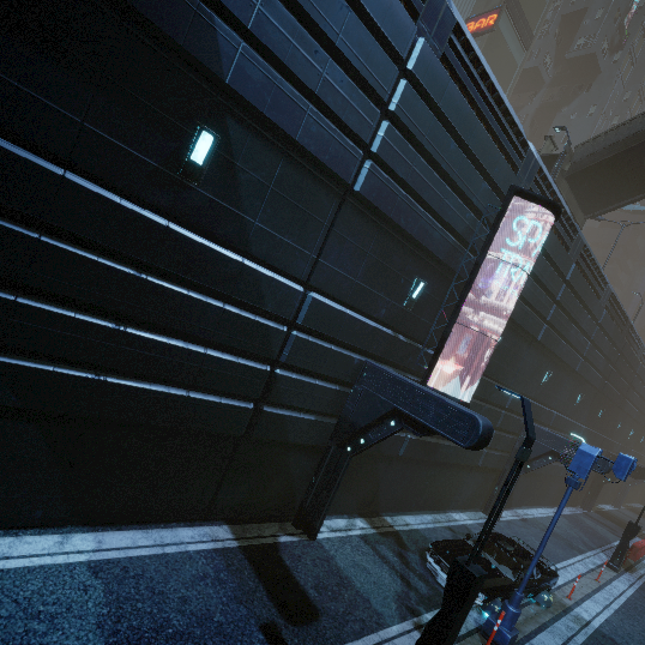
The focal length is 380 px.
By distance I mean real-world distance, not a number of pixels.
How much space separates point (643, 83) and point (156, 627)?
64.7 m

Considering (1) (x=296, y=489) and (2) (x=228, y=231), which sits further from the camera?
(1) (x=296, y=489)

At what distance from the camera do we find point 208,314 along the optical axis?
24.1 ft

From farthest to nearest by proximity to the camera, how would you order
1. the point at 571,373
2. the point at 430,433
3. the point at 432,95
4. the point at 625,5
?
the point at 625,5
the point at 571,373
the point at 432,95
the point at 430,433

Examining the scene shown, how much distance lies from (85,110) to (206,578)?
8.16 m

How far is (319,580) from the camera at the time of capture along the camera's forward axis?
27.5 feet

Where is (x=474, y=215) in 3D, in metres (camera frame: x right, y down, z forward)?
(4.55, -3.17, 11.61)

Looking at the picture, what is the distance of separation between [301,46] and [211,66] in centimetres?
178

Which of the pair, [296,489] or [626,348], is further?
[626,348]

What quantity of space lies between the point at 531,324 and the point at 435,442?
638 cm

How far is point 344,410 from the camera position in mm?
10058

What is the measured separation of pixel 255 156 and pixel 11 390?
219 inches

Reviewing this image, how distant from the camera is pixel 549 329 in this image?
16.5 m

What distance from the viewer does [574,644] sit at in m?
10.0

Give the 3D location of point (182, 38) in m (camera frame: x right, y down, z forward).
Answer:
(-2.07, -4.20, 6.03)

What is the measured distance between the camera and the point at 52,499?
22.1 ft

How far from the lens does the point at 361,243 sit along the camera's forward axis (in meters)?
9.36

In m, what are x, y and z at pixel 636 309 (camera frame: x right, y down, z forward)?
(52.92, -1.96, 63.90)

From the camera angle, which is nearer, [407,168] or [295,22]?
[295,22]

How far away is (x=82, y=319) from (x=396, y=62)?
26.3 ft

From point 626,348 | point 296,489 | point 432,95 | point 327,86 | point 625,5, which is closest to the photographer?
point 327,86

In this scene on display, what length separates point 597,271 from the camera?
1911 centimetres

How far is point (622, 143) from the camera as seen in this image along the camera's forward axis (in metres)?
18.9
